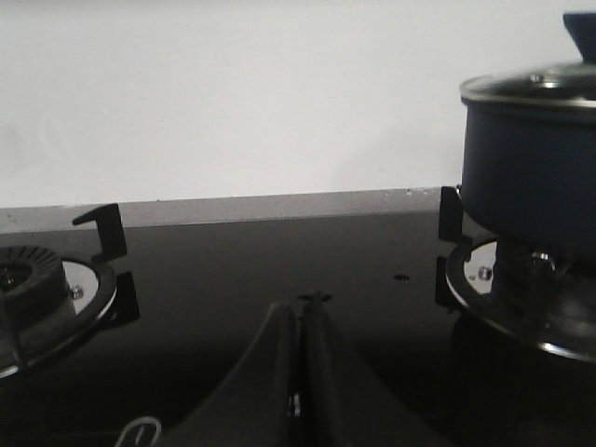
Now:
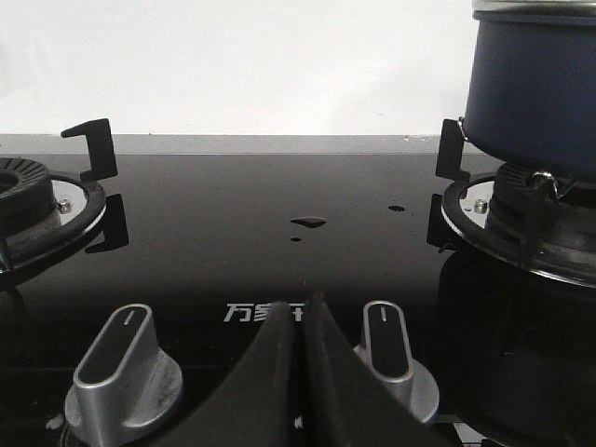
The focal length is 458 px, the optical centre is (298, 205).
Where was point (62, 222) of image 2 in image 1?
[76, 310]
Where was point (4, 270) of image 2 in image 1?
[19, 368]
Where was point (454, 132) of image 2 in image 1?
[453, 200]
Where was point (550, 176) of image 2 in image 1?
[548, 258]
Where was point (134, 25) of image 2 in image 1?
[140, 100]
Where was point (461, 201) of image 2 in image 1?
[465, 266]
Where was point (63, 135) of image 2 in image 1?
[75, 222]
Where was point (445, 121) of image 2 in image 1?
[443, 188]
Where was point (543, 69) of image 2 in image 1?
[532, 155]
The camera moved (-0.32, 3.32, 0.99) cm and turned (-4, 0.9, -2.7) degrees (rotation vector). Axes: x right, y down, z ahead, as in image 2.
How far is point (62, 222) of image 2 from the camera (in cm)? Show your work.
Match in image 1: (76, 310)
Lens distortion: small
Corrected for the turn = (76, 310) rotated by (4, -0.9, 2.7) degrees = (66, 267)
Disparity in y = 267 - 222 = 45 px
Pixels from centre = 267 - 205 = 62 px
Depth = (focal length * move down - pixels from centre * move ahead) / disparity = (458 * 3.32 - 62 * 0.99) / 45 = (1520.56 - 61.38) / 45 = 1459.18 / 45 = 32.4 cm
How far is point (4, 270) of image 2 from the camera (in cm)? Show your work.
Match in image 1: (19, 368)
Lens distortion: small
Corrected for the turn = (19, 368) rotated by (4, -0.9, 2.7) degrees = (8, 321)
Disparity in y = 321 - 270 = 51 px
Pixels from centre = 321 - 205 = 116 px
Depth = (focal length * move down - pixels from centre * move ahead) / disparity = (458 * 3.32 - 116 * 0.99) / 51 = (1520.56 - 114.84) / 51 = 1405.72 / 51 = 27.6 cm
